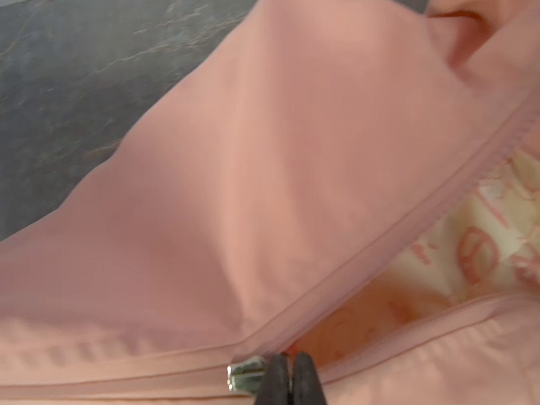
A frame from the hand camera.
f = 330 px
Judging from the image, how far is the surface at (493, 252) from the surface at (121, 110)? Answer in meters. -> 0.331m.
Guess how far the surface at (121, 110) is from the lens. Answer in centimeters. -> 33.3cm.
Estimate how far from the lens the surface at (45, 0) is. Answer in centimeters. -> 40.6cm.
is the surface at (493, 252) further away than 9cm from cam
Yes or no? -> Yes.
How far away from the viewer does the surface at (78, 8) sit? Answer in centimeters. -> 38.1cm.
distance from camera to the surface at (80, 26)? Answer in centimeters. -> 37.4cm.
